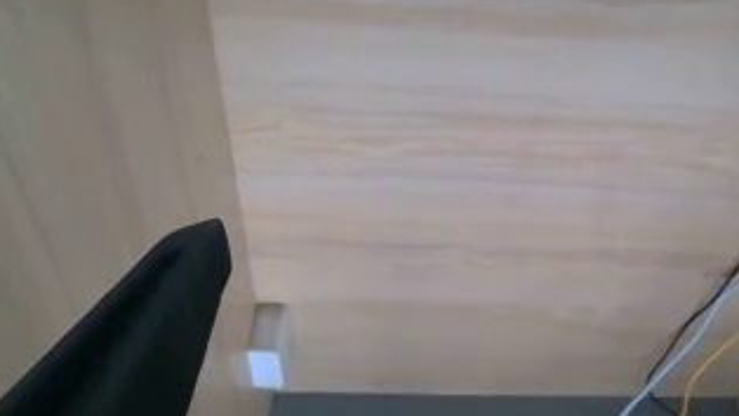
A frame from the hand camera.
range to pixel (290, 349): 1.07 meters
deeper of pixel (342, 396) and pixel (191, 22): pixel (342, 396)
pixel (723, 8) depth from viewpoint: 0.77 meters
range delta pixel (733, 266) minus pixel (514, 12): 0.21 meters
sensor-to-pixel (114, 104) distance: 0.54 meters
